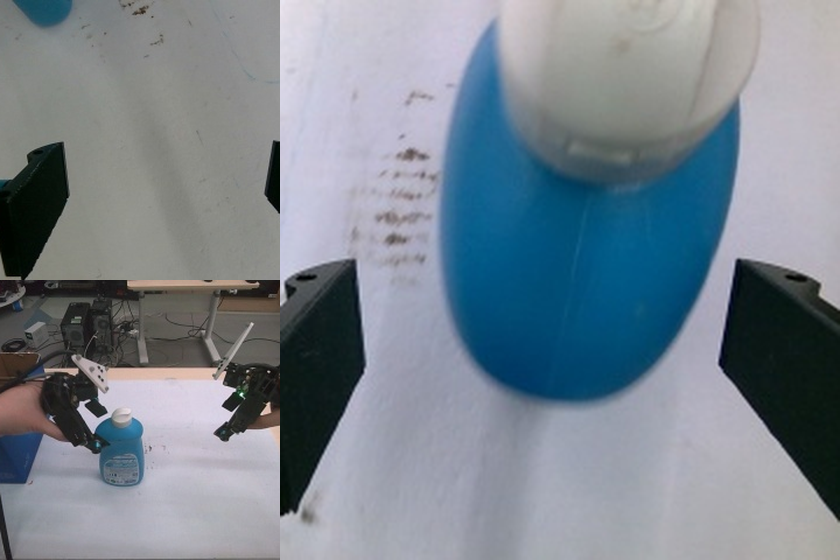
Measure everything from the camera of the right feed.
Input: At what distance from the camera does the point at (446, 444) appear?
Output: Depth: 0.231 m.
Input: Work out which of the point at (770, 224) and the point at (462, 474) is closer to the camera.
Output: The nearer one is the point at (462, 474).
Input: What distance is the point at (313, 190) from the camera at?
Output: Approximately 0.248 m.
Input: Say the depth of the point at (423, 125).
Output: That's 0.259 m.
Input: Compute the depth of the point at (462, 500) in camera coordinates.
Output: The depth is 0.227 m.
Input: Depth to the point at (670, 378), please.
Output: 0.246 m, roughly.
Input: I'm wondering how far the point at (770, 224) is from the point at (446, 444).
Output: 0.191 m
